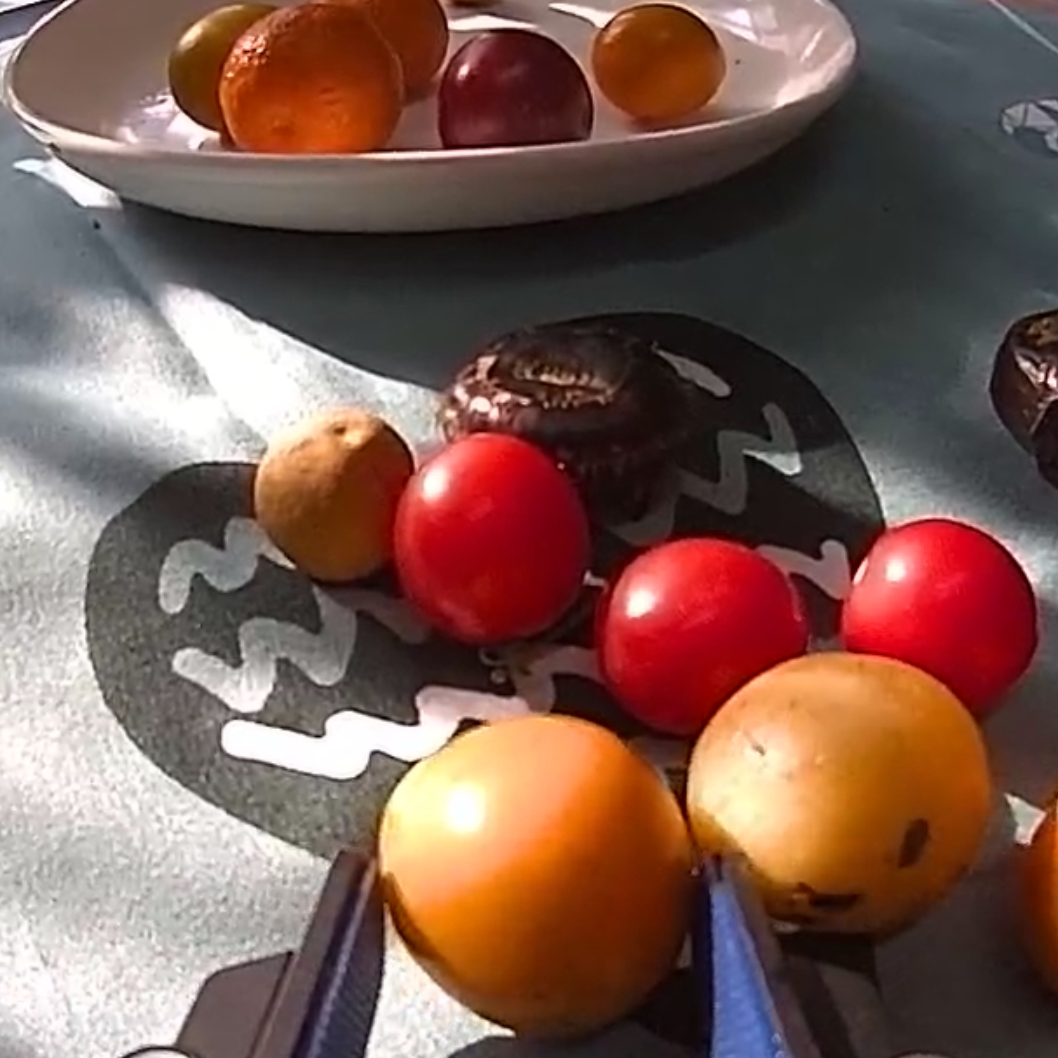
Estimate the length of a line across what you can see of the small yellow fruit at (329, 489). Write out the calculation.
Physical size ≈ 2.8 cm
Edges: (306, 574), (351, 409)
Size in pixels = √((351 - 306)² + (574 - 409)²) = 171 px
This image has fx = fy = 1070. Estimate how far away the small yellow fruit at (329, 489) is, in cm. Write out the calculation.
Depth = focal length · physical size / size in pixels = 1070 · 2.8 / 171 = 17.5 cm
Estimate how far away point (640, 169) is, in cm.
22.0
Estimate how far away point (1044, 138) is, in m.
0.288
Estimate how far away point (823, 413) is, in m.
0.209
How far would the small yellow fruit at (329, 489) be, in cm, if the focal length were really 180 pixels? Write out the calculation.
Depth = focal length · physical size / size in pixels = 180 · 2.8 / 171 = 2.9 cm
